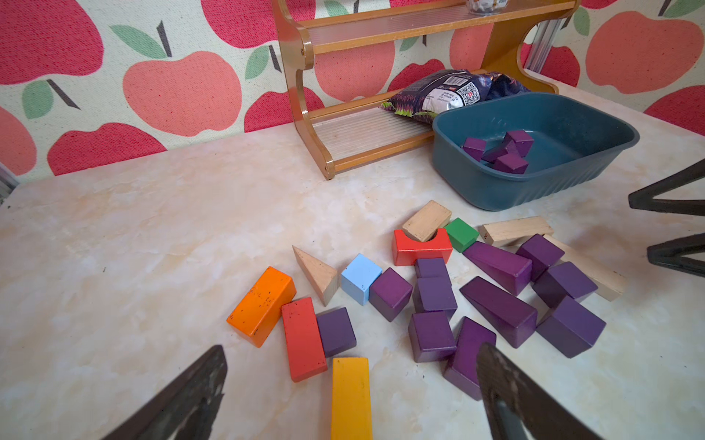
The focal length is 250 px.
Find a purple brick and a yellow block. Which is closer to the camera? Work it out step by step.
Purple brick: pixel (510, 315), depth ≈ 21.6 cm
Yellow block: pixel (351, 424), depth ≈ 17.4 cm
Depths: 17.4 < 21.6
Answer: yellow block
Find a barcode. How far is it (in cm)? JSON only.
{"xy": [454, 81], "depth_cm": 41.5}
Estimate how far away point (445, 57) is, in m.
0.602
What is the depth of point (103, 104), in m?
0.412
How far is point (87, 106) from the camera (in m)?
0.406
